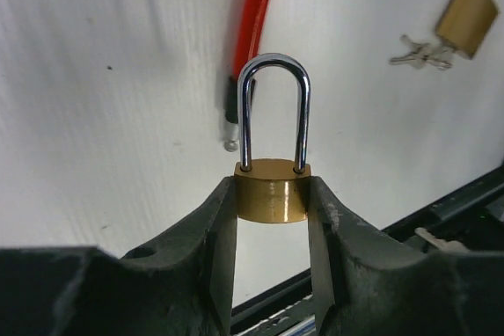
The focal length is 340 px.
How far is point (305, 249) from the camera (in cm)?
7.3
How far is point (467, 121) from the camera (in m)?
0.380
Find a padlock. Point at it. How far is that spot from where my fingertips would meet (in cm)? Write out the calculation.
Where the fingertips would meet: at (272, 181), depth ≈ 14.9 cm
Padlock: at (271, 186), depth ≈ 12.7 cm
Ahead = object depth - fingertip depth = 12.7 - 14.9 = -2.2 cm
Right of the fingertips ≈ 0.0 cm
Down from the fingertips ≈ -0.1 cm
Straight-line distance = √(ahead² + right² + down²) = √((-2.2)² + 0.0² + (-0.1)²) = 2.2 cm
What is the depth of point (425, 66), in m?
0.291
